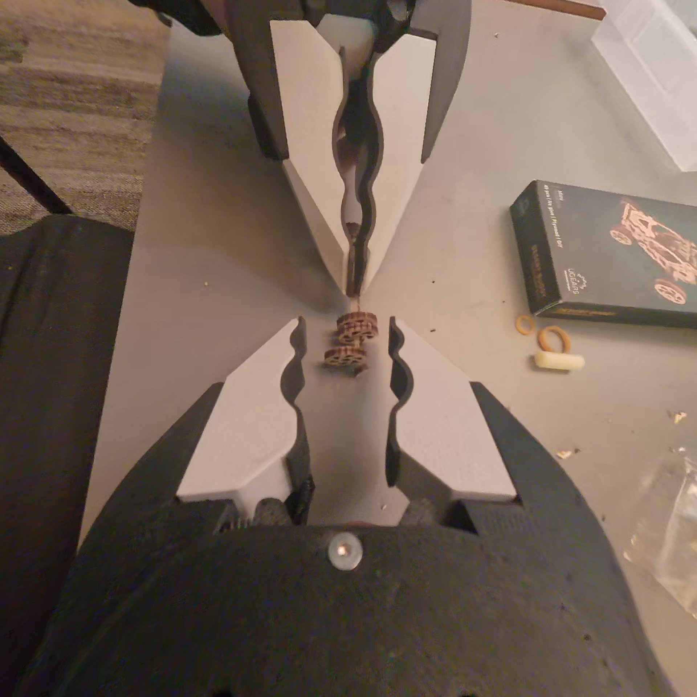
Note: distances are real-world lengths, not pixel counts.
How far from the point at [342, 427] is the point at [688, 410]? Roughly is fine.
22 centimeters.
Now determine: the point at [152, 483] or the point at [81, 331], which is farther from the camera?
The point at [81, 331].
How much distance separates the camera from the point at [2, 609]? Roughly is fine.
11 centimeters.
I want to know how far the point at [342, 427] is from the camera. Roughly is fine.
15 centimeters.
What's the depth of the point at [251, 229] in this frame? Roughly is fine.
18 centimeters.
